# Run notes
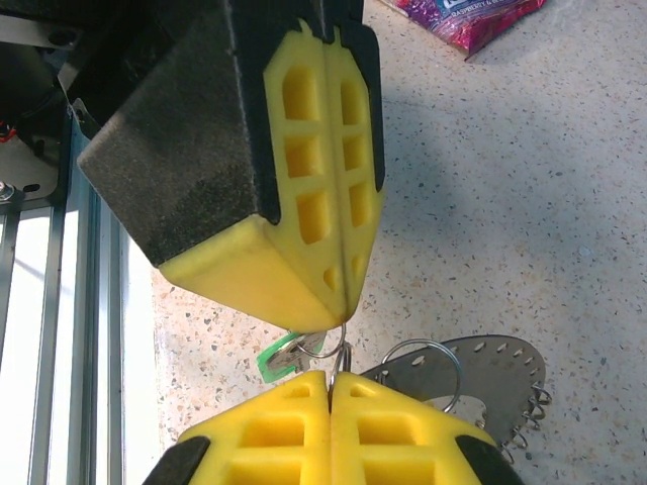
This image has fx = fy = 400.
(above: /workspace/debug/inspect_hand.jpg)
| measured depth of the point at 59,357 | 22.6 centimetres |
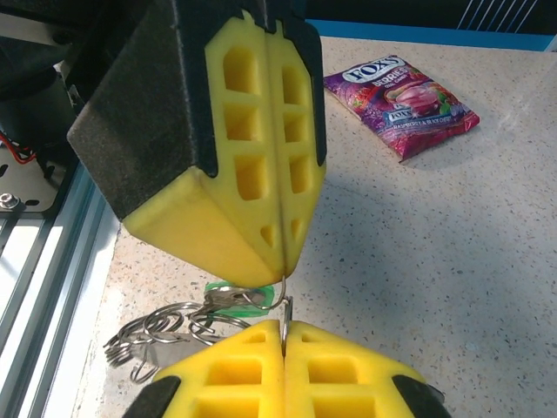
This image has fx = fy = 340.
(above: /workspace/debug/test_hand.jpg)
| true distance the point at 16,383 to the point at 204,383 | 23.8 centimetres |
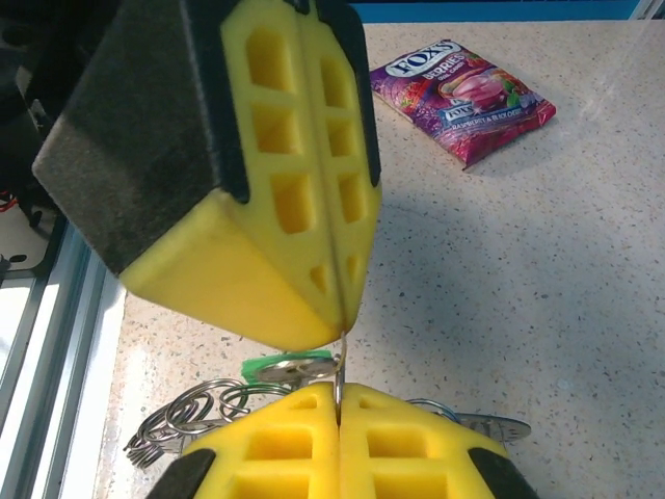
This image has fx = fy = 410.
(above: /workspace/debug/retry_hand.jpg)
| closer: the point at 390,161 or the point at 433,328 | the point at 433,328 |
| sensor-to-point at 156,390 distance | 24.4 centimetres |
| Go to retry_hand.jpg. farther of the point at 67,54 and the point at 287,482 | the point at 67,54 |
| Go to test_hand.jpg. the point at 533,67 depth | 52.4 centimetres |
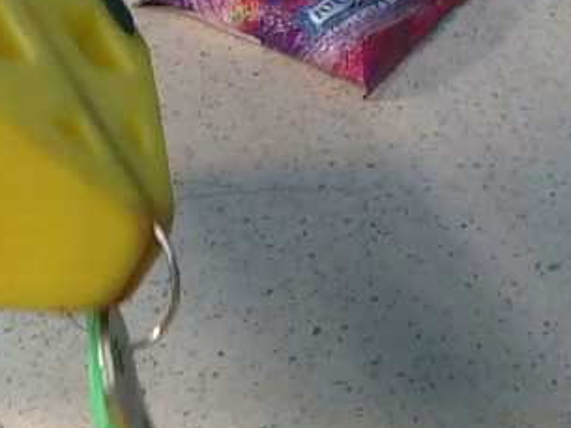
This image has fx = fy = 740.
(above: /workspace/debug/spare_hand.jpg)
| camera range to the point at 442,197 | 34.5 centimetres |
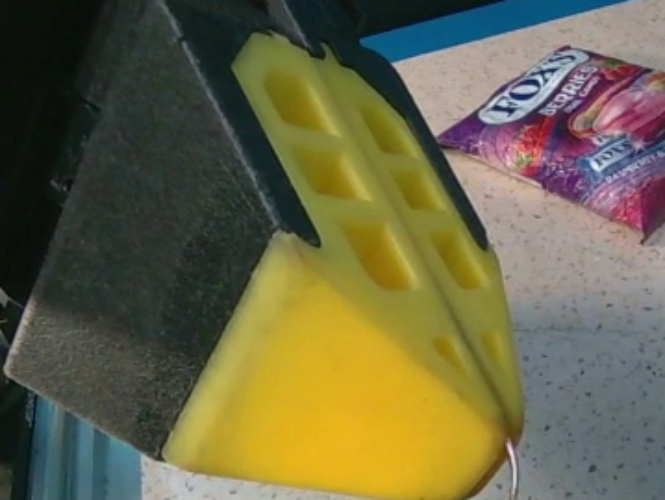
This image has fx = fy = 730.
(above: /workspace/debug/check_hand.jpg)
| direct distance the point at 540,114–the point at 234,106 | 38.8 centimetres |
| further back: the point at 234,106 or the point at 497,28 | the point at 497,28 |
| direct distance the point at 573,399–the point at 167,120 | 27.3 centimetres |
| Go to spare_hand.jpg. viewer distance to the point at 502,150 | 36.4 centimetres |
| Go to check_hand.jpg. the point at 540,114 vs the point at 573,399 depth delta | 12.6 centimetres |
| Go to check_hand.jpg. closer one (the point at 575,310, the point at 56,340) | the point at 56,340 |
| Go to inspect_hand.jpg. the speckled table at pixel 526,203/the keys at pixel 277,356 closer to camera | the keys |
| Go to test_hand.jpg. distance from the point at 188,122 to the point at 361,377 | 5.9 centimetres |
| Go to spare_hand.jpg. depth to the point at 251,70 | 41.1 centimetres |
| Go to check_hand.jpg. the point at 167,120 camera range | 8.6 centimetres |
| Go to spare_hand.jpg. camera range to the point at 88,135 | 7.8 centimetres |
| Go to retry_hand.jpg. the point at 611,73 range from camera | 47.1 centimetres |
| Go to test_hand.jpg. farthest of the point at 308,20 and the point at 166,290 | the point at 308,20 |
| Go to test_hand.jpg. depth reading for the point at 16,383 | 22.1 centimetres |
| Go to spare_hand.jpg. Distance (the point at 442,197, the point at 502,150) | 4.4 centimetres |
